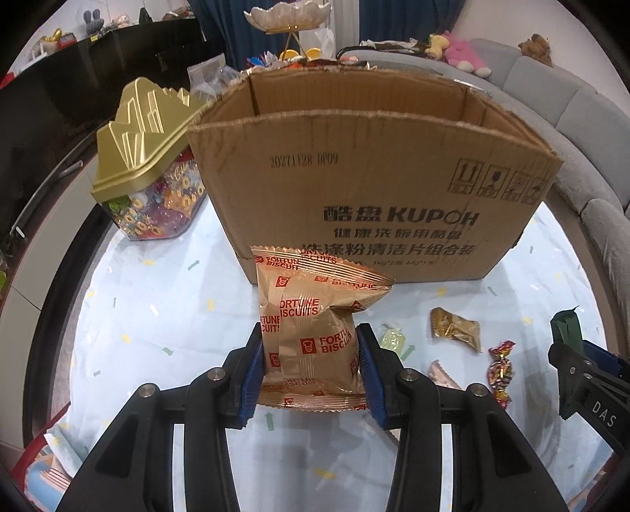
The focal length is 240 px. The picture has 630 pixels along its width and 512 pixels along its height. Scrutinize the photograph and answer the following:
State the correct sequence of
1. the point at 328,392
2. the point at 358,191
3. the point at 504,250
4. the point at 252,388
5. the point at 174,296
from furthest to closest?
the point at 174,296 → the point at 504,250 → the point at 358,191 → the point at 328,392 → the point at 252,388

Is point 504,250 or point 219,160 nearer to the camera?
point 219,160

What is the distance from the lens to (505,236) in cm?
14.4

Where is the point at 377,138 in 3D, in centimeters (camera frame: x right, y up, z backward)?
(3.0, 5.9, -9.6)

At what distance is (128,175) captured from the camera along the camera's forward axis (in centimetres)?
18.4

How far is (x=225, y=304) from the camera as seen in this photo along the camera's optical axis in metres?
0.209

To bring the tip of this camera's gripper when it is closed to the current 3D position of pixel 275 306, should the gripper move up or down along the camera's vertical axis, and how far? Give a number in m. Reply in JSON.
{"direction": "up", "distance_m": 0.019}

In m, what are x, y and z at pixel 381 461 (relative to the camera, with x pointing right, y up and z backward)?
(0.050, -0.140, -0.128)

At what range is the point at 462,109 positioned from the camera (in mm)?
182

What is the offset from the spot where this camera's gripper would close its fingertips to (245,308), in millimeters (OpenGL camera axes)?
(-58, -1, -76)

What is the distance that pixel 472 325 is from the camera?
17.1 centimetres

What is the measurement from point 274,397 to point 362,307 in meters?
0.063

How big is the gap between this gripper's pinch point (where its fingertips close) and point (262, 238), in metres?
0.069

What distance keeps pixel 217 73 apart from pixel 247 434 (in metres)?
0.629

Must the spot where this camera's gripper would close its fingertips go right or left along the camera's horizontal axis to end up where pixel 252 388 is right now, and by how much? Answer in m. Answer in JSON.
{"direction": "left", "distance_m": 0.021}

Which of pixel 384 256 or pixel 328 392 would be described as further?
pixel 384 256

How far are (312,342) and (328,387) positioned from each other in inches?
1.03

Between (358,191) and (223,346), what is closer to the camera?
(358,191)

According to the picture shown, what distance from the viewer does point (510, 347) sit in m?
0.147

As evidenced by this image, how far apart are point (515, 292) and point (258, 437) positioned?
0.279 m

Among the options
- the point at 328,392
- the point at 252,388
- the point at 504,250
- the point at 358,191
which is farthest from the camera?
the point at 504,250

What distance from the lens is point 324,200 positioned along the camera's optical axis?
0.130m

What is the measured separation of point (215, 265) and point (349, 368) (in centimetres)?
18.7

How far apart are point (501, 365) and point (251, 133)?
238 mm

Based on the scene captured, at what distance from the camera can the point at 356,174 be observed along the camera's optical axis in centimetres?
11.4

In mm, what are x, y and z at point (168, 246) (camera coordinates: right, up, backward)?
(-174, 25, -256)

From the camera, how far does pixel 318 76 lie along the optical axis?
176 millimetres
